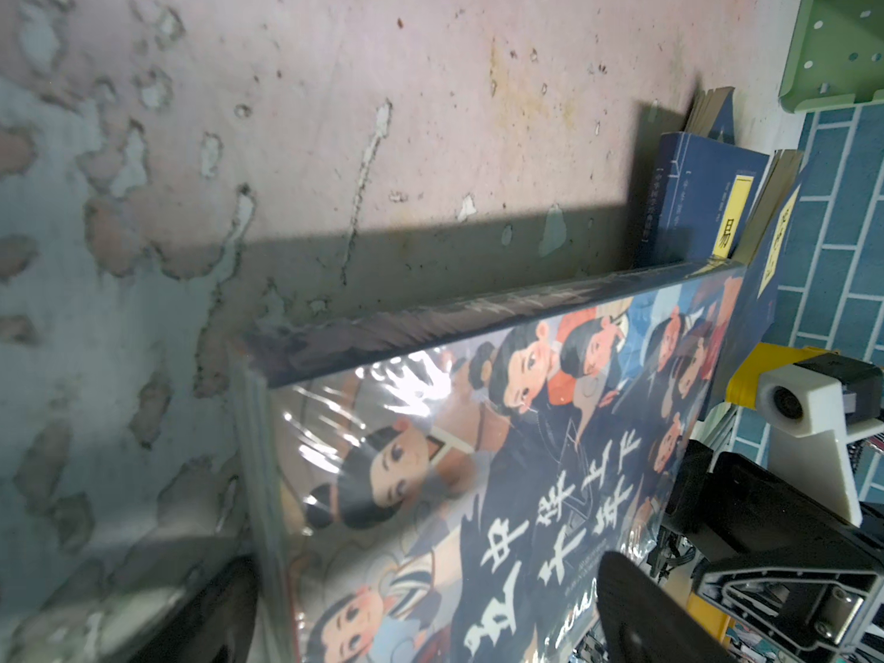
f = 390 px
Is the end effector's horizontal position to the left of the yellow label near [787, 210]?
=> yes
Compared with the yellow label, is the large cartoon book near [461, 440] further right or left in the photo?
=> left
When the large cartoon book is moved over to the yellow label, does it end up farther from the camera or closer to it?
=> farther
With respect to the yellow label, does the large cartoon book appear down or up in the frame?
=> down
